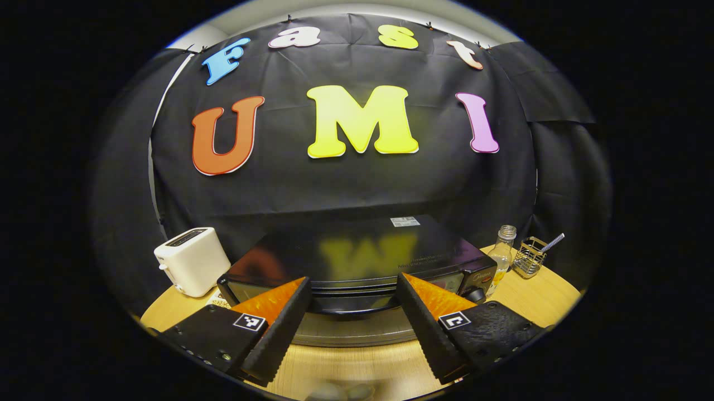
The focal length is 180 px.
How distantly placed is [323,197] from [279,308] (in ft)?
1.36

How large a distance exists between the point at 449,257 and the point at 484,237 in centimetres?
57.6

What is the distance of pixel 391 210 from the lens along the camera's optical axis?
514 mm

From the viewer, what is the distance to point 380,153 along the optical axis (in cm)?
49.4

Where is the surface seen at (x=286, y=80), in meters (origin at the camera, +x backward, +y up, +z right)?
(-0.427, 0.470, -0.233)

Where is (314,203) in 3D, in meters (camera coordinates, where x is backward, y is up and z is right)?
(-0.486, 0.002, -0.117)

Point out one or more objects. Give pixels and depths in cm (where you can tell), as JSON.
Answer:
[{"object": "toaster", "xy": [191, 260]}, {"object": "electric oven", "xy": [357, 267], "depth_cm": 17.9}, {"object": "bottle", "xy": [503, 250], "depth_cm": 22.3}]

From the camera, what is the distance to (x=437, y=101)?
1.630 feet

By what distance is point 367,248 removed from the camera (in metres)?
0.22

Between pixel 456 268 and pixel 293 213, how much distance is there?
43.6 centimetres

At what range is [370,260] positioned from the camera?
0.19 meters

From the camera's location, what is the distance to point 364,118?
48.1 cm

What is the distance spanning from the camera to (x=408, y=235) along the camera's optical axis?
0.25m

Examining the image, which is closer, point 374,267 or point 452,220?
point 374,267

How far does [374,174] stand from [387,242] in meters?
0.31

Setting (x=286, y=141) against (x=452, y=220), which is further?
(x=452, y=220)

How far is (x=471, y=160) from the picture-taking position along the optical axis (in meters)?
0.53

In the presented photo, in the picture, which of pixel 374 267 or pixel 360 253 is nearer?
pixel 374 267
